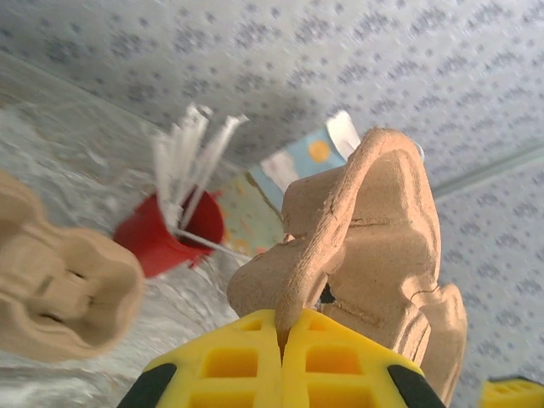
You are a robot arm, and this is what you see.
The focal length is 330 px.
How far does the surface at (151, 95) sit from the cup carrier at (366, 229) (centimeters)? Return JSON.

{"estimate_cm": 50.6}

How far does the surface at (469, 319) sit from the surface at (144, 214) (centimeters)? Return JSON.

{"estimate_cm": 82.2}

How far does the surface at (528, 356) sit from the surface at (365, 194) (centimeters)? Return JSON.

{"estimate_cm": 87.1}

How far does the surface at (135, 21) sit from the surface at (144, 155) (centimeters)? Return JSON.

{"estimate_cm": 19.2}

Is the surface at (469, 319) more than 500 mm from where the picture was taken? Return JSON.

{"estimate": true}

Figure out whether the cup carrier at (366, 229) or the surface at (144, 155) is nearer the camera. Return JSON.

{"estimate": "cup carrier at (366, 229)"}

